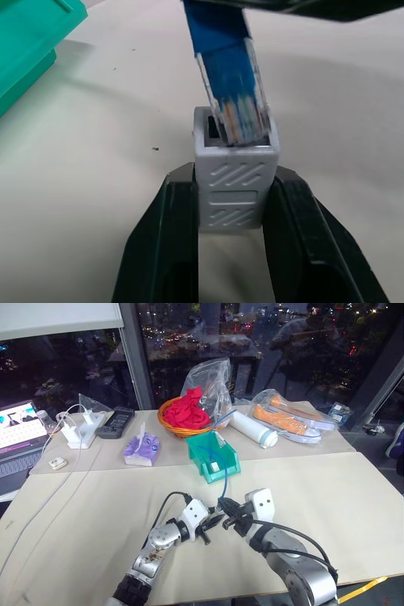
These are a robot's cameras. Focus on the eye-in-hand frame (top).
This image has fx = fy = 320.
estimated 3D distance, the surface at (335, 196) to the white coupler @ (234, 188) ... 1.8 in
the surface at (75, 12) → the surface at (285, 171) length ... 6.3 in
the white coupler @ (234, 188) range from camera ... 3.2 in
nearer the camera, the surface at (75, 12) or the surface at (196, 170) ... The surface at (196, 170)
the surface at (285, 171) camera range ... 3.5 in
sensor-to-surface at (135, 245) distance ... 2.6 in
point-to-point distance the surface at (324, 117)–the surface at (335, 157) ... 1.1 in
